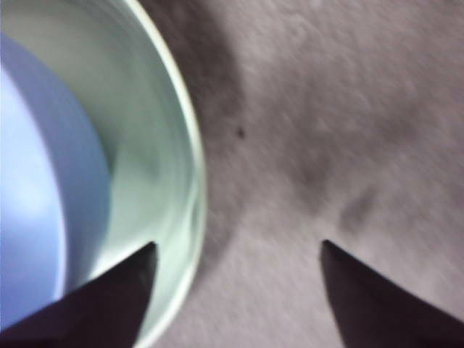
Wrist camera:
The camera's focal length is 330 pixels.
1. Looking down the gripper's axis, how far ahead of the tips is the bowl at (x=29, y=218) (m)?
0.037 m
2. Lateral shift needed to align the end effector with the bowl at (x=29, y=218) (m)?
left 0.102 m
